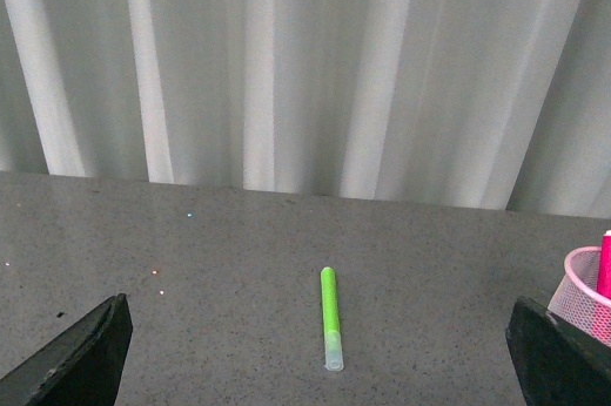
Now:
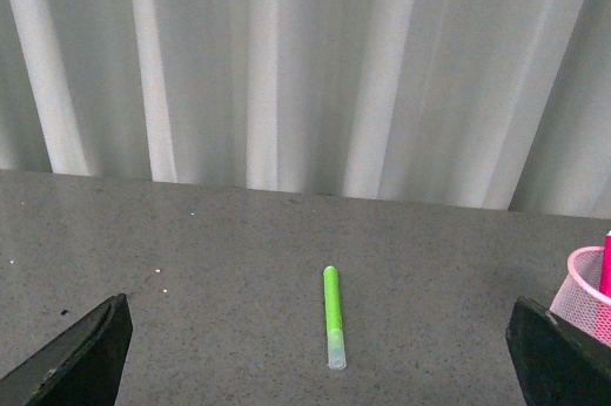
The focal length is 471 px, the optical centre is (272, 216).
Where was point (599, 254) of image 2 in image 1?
[596, 254]
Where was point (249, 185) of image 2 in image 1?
[246, 186]
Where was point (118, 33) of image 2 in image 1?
[114, 34]
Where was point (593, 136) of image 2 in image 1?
[591, 136]
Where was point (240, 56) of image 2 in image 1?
[236, 57]
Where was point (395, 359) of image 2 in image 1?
[392, 360]
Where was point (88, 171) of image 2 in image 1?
[85, 173]
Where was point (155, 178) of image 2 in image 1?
[152, 179]
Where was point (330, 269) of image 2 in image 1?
[328, 270]
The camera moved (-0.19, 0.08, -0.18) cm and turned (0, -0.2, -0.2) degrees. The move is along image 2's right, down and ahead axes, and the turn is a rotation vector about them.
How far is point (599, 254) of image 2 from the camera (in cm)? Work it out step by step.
Match in image 1: (596, 254)
Lens distortion: small
Corrected for the turn = (596, 254) rotated by (0, 0.2, 0.2) degrees = (598, 255)
Disparity in x = 598 - 599 = -1 px, too small to triangulate
Depth ≈ 43.2 cm
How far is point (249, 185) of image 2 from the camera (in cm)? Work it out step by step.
Match in image 1: (246, 186)
Lens distortion: small
Corrected for the turn = (246, 186) rotated by (0, 0.2, 0.2) degrees = (248, 186)
Disparity in x = 248 - 249 = -1 px, too small to triangulate
Depth ≈ 71.1 cm
